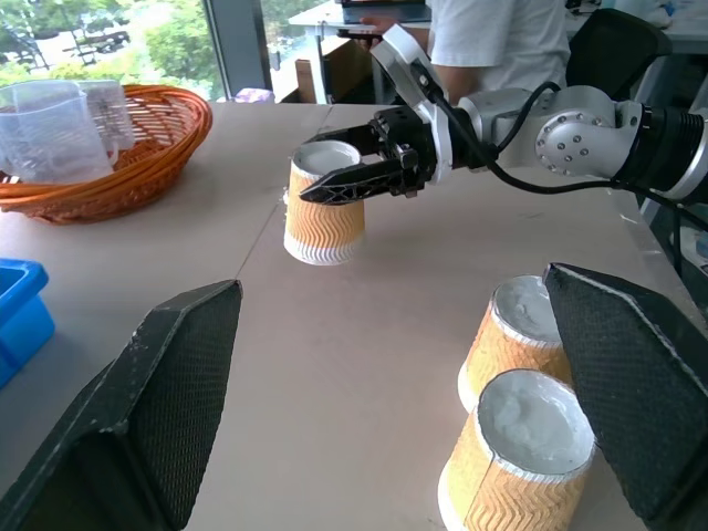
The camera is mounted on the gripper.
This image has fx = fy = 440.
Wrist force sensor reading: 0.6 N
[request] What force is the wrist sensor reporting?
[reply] 0.6 N
[request] What distance is there between the point at x=513, y=395 and the white shirt at x=498, y=43 in centimetres? Answer in a sentence.
[reply] The actual distance between the point at x=513, y=395 and the white shirt at x=498, y=43 is close to 84.1 centimetres.
[request] Which is closest to the camera between the point at x=471, y=131 and the point at x=634, y=436? Answer in a sentence.
[reply] Of the two, the point at x=471, y=131 and the point at x=634, y=436, the one nearest the camera is the point at x=634, y=436.
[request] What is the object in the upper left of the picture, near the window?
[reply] A woven basket holding clear plastic containers
[request] Depth estimate for the white shirt at x=498, y=43, please. (Unit: centimetres) Answer in a sentence.
[reply] The white shirt at x=498, y=43 lies at roughly 84.1 centimetres from the camera.
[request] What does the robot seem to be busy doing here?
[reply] Handling paper cups on a table
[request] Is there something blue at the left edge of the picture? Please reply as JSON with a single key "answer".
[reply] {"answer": "yes"}
